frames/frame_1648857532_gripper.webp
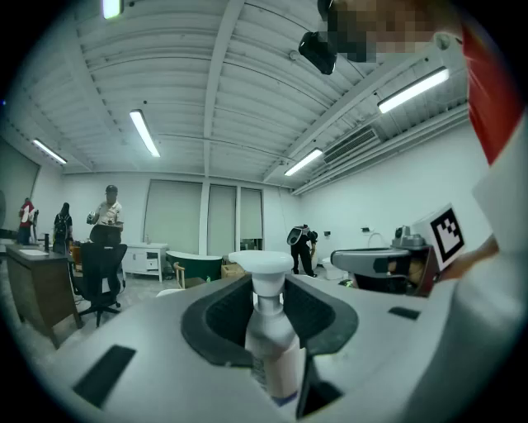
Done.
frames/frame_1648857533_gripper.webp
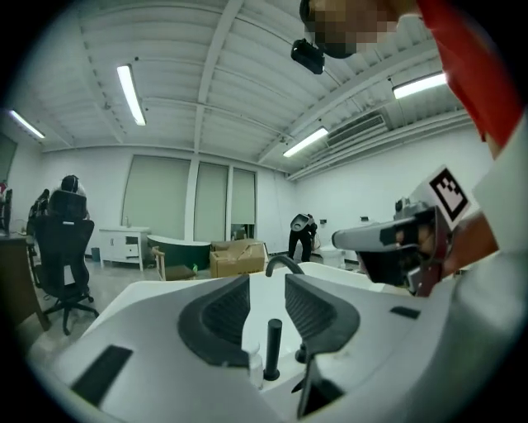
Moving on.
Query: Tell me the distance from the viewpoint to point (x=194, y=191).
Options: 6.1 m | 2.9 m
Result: 2.9 m
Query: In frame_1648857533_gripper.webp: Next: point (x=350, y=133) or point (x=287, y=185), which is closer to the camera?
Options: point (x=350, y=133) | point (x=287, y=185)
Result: point (x=350, y=133)
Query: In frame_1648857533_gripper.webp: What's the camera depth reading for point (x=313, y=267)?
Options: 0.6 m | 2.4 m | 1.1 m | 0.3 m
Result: 1.1 m
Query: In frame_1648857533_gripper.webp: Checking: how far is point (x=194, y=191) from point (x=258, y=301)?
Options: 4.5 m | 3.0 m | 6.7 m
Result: 3.0 m
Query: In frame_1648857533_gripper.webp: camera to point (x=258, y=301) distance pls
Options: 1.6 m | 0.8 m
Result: 0.8 m
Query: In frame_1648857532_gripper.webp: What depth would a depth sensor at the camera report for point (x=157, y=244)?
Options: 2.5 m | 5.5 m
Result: 2.5 m
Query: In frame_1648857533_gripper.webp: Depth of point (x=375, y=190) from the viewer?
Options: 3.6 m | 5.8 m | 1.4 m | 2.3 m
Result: 2.3 m
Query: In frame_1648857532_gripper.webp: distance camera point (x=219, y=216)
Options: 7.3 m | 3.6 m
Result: 3.6 m
